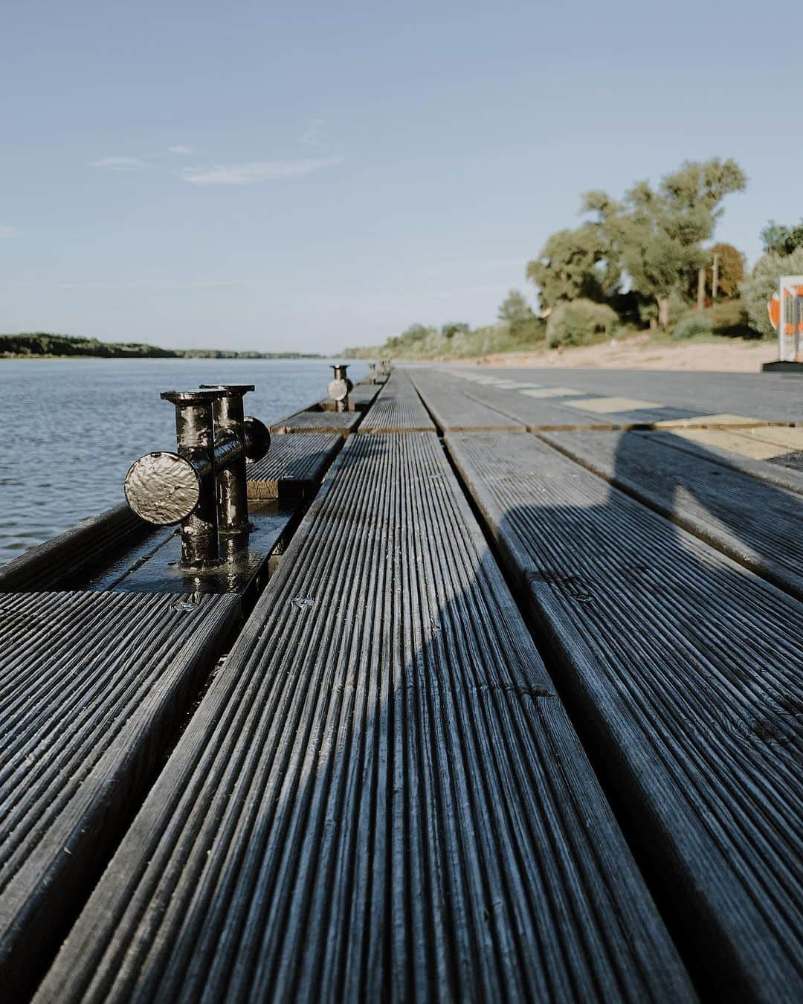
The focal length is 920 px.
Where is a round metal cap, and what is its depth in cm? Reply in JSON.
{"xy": [163, 488], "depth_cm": 73.7}
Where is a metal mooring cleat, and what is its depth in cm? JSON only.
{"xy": [202, 474], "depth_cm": 76.4}
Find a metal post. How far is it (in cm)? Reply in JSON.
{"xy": [201, 454], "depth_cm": 77.7}
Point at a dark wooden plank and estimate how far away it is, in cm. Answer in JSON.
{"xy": [458, 404], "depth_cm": 220.4}
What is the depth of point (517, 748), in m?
0.57
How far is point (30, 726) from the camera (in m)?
0.59
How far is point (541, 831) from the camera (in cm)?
53.7
